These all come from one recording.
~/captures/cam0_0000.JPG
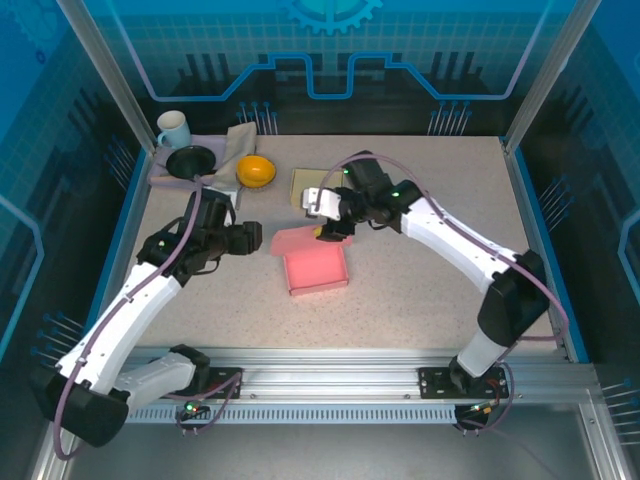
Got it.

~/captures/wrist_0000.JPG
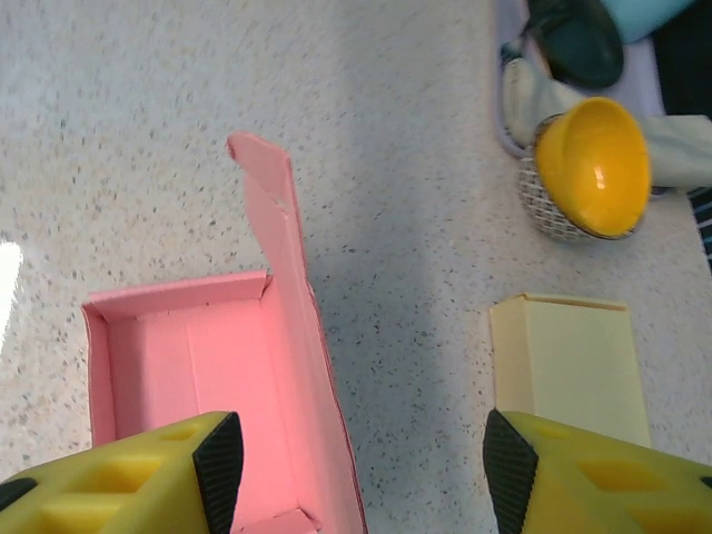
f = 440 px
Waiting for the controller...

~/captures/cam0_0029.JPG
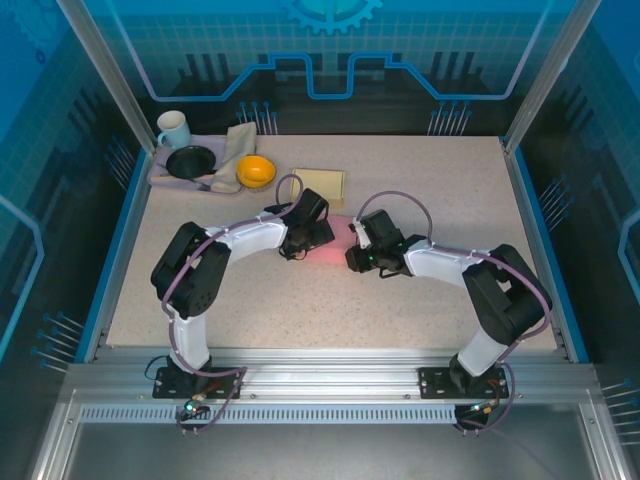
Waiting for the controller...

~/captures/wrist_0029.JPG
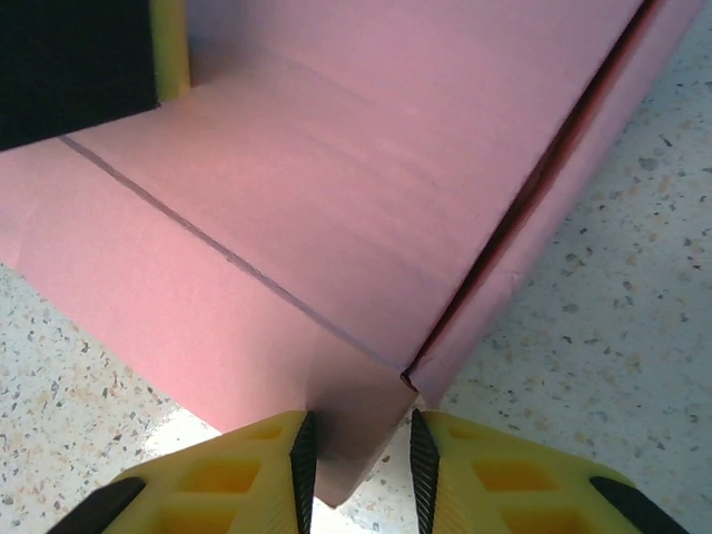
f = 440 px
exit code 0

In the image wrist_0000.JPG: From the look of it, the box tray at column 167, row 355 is 27.6 cm from the camera.
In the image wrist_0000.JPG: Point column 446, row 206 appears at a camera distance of 38.1 cm.
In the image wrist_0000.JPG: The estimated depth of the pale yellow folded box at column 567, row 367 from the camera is 31.8 cm.
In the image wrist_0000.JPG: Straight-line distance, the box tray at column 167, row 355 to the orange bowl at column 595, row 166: 37.5 cm.
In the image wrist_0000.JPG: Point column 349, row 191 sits 35.6 cm from the camera.
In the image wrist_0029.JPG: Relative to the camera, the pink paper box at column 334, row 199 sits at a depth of 9.1 cm.
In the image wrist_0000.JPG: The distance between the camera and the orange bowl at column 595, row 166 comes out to 37.9 cm.
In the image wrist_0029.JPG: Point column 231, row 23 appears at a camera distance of 9.5 cm.
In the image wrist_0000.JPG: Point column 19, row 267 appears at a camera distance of 26.6 cm.
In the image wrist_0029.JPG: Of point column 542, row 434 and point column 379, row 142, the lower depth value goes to point column 379, row 142.
